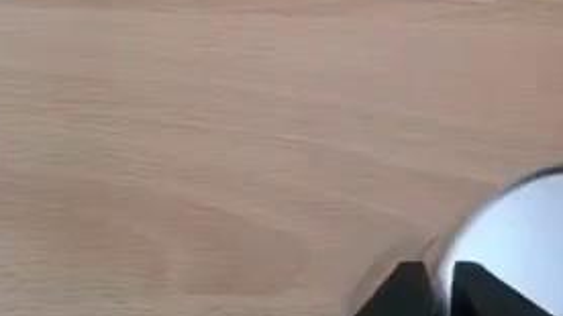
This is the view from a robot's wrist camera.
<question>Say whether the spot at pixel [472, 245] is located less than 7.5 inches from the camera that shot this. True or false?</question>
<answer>true</answer>
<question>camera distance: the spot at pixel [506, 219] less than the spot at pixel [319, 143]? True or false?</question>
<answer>true</answer>
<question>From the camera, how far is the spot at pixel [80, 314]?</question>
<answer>Estimated at 7.8 inches.</answer>
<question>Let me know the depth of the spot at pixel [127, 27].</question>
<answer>Close to 8.9 inches.</answer>
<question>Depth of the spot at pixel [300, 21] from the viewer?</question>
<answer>Looks like 8.9 inches.</answer>
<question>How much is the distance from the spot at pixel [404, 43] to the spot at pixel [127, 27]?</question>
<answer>Just about 3.6 inches.</answer>
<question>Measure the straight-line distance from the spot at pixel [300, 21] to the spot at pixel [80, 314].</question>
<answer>It comes to 4.5 inches.</answer>
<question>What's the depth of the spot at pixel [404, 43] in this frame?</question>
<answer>Around 8.9 inches.</answer>
